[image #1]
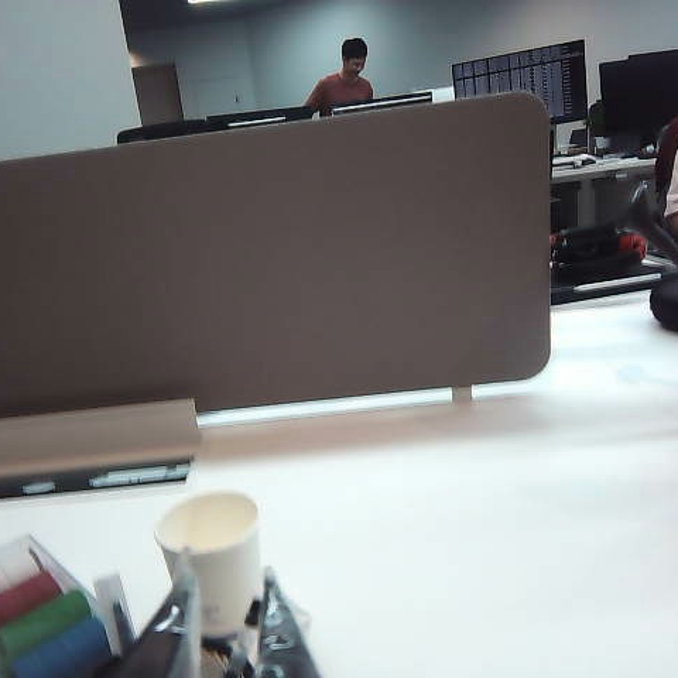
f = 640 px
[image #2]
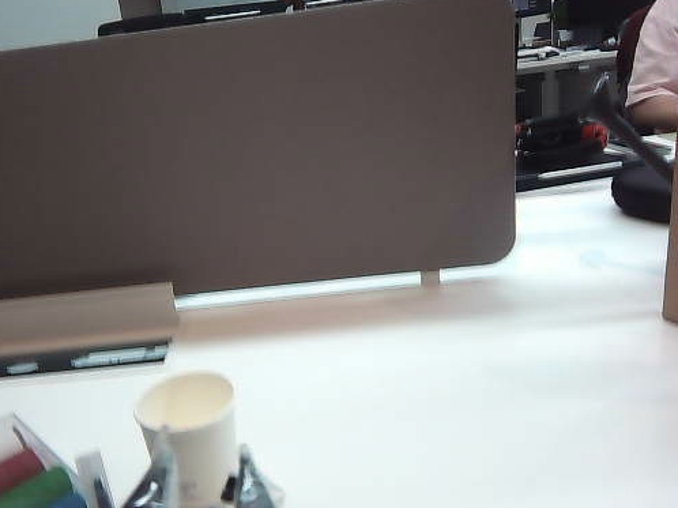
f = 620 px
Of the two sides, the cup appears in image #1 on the left.
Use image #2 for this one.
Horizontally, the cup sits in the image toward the left.
